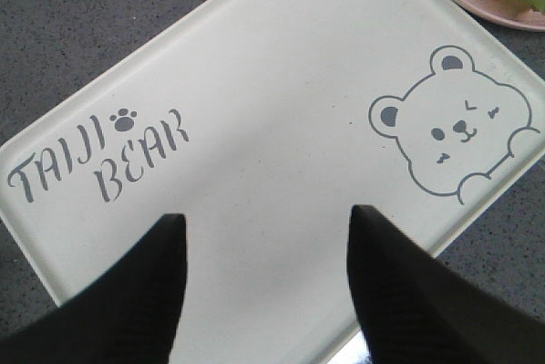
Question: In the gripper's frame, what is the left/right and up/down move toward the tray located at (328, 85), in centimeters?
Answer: The gripper should go 5.6cm to the right and 3.1cm down.

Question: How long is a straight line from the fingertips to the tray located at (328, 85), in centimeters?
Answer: It measures 25.7cm.

